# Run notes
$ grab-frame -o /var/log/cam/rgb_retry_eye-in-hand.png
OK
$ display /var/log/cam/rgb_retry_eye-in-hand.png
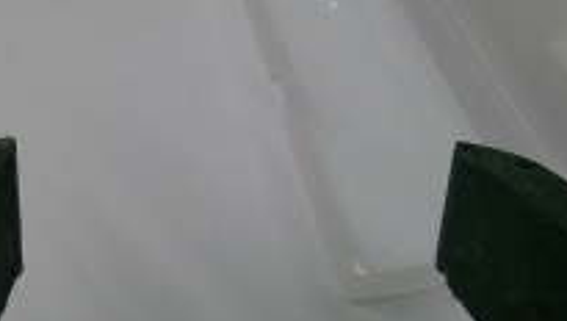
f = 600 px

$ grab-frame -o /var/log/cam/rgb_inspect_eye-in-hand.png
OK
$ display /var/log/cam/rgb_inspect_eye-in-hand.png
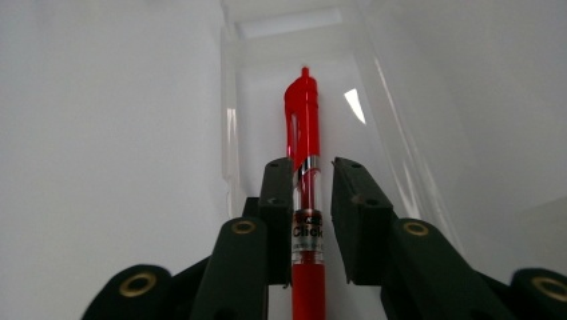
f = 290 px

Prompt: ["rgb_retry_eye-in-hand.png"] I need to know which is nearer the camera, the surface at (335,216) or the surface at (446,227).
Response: The surface at (446,227)

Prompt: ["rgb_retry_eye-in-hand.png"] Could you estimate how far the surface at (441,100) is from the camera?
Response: 24.7 cm

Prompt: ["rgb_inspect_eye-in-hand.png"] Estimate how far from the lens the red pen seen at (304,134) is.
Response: 10.7 cm

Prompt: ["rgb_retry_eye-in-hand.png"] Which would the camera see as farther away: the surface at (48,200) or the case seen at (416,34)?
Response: The case seen at (416,34)

